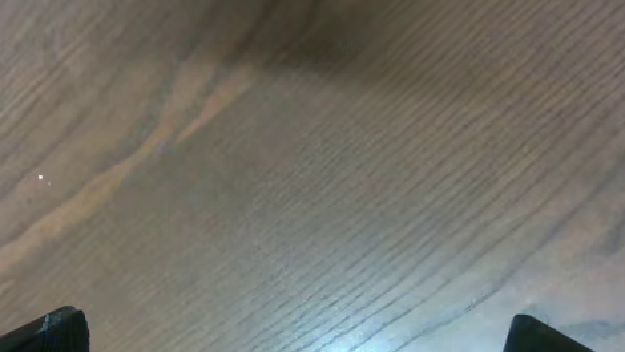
does the spot at (262, 202) exceed 10 cm in distance from the camera
(A) No (B) Yes
B
From the camera, how far is the spot at (494, 98)?
(A) 22.2 cm (B) 43.6 cm
A
Could you tell me how far apart the spot at (138, 165) and the spot at (166, 33) really are?
(A) 16.6 cm (B) 7.7 cm
B
Could you work out the distance between the spot at (361, 7) and the spot at (262, 202)?
(A) 5.4 cm (B) 11.6 cm
B
